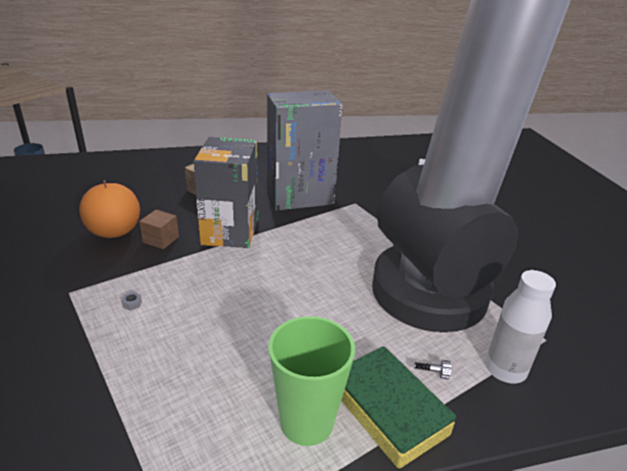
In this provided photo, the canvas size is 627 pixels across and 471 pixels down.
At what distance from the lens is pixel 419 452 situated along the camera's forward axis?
0.444 metres

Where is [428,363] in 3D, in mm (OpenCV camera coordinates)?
(118, 131, 523)

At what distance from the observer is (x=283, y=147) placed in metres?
0.731

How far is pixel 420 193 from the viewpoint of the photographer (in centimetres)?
54.8

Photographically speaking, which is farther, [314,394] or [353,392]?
[353,392]

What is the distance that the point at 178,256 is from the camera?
0.676 m

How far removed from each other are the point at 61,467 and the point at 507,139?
49.3 centimetres

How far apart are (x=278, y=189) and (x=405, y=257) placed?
0.253 metres

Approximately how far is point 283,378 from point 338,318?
199 millimetres

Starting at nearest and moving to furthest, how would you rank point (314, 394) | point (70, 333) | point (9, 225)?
point (314, 394), point (70, 333), point (9, 225)

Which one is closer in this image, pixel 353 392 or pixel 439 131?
pixel 353 392

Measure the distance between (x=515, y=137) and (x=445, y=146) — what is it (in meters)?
0.068

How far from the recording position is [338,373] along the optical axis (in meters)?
0.395

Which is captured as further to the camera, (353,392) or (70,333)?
(70,333)

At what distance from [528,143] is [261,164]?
564mm

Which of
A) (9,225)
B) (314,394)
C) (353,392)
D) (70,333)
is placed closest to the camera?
(314,394)

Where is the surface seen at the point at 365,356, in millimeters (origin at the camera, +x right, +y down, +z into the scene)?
(52, 121, 507)

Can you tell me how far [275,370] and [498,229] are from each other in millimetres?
277

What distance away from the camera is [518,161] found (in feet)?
3.226

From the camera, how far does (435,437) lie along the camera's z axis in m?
0.447

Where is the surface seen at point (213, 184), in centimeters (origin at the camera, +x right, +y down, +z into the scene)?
(-12.7, -6.4, 64.6)

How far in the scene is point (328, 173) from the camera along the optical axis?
2.544 ft

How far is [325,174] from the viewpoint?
30.51 inches
